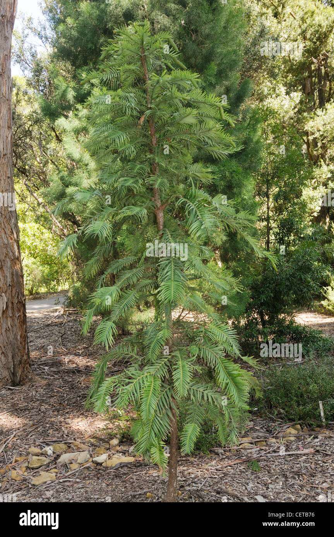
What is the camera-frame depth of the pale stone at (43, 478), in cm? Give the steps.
Edges: (31, 482), (55, 474)
Actual size across the view ≈ 21.7 cm
Apparent size = √((55 - 31)² + (482 - 474)²) = 25 px
Focal length ≈ 400 px
Distance = focal length × actual size / apparent size = 400 × 21.7 / 25 = 347.2 cm
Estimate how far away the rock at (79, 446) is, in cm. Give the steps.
Edges: (72, 443), (88, 450)
Actual size across the view ≈ 17.9 cm
Apparent size = √((88 - 72)² + (450 - 443)²) = 17 px
Distance = focal length × actual size / apparent size = 400 × 17.9 / 17 = 421.2 cm
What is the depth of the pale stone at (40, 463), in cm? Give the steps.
Edges: (29, 461), (49, 462)
Actual size across the view ≈ 18.4 cm
Apparent size = √((49 - 29)² + (462 - 461)²) = 20 px
Distance = focal length × actual size / apparent size = 400 × 18.4 / 20 = 368.0 cm
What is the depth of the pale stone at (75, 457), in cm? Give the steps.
Edges: (57, 460), (90, 458)
Actual size across the view ≈ 30.6 cm
Apparent size = √((90 - 57)² + (460 - 458)²) = 33 px
Distance = focal length × actual size / apparent size = 400 × 30.6 / 33 = 370.9 cm
